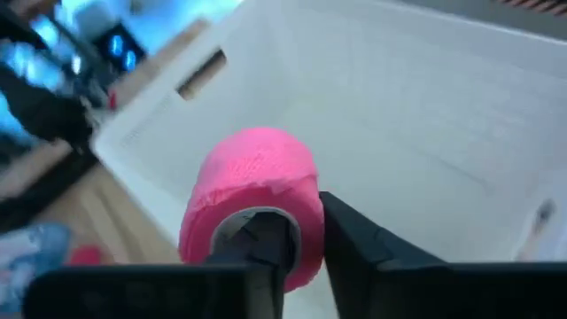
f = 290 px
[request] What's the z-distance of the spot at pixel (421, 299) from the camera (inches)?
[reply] around 1.7 inches
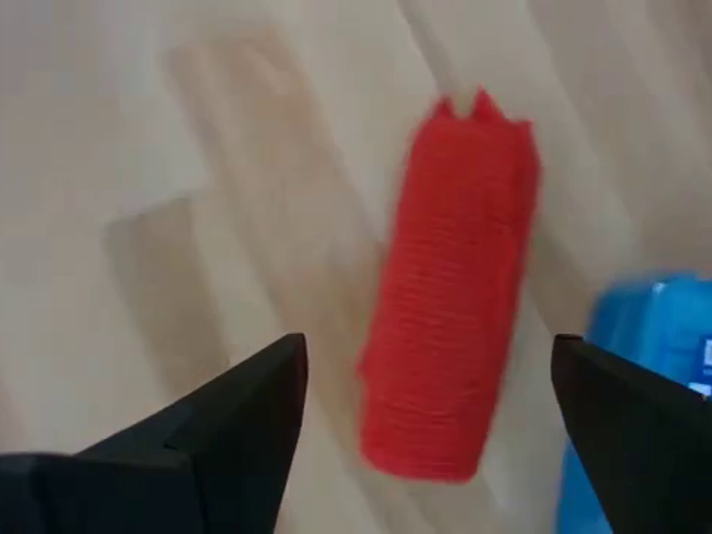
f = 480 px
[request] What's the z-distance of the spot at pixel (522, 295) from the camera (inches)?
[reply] around 6.9 inches
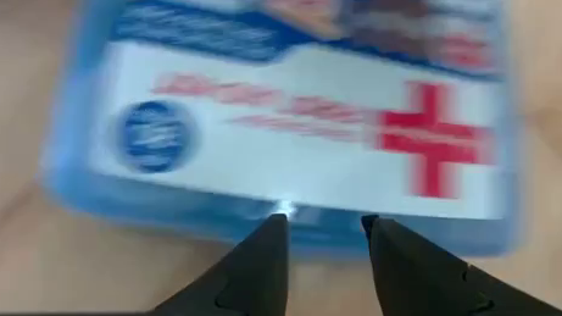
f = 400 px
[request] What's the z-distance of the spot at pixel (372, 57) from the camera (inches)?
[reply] around 5.4 inches
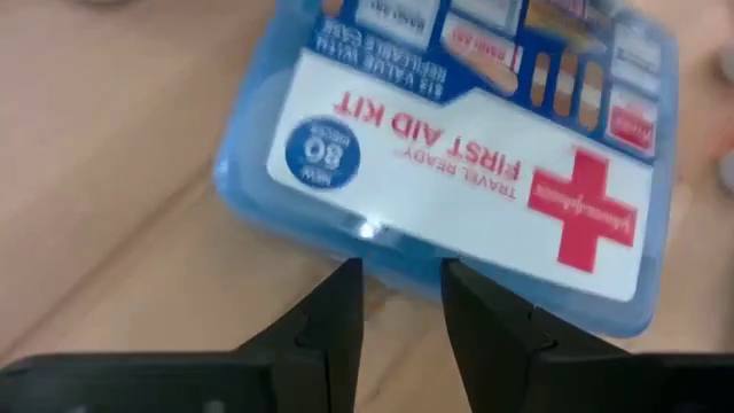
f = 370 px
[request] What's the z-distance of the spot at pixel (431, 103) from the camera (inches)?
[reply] around 4.8 inches
